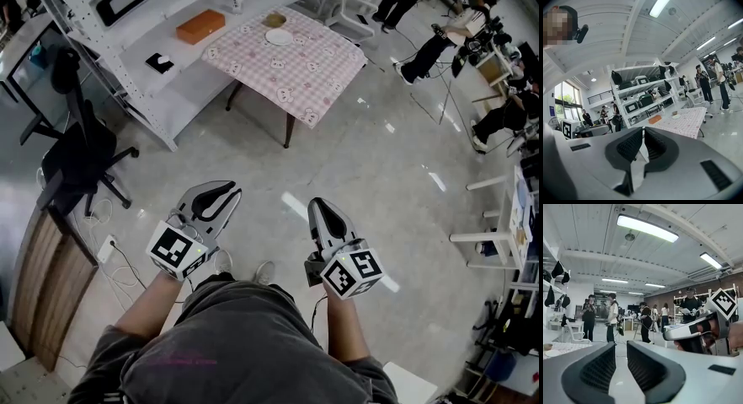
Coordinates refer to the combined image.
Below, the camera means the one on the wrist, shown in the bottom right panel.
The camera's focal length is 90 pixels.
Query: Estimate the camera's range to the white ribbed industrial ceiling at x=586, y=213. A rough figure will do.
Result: It's 3 ft away.
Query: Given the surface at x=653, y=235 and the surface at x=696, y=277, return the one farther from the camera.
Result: The surface at x=696, y=277, I'd say.
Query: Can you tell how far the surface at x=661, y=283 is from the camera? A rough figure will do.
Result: Estimated at 17 ft.
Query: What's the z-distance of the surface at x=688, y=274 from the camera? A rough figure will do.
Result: The camera is 14 ft from the surface at x=688, y=274.
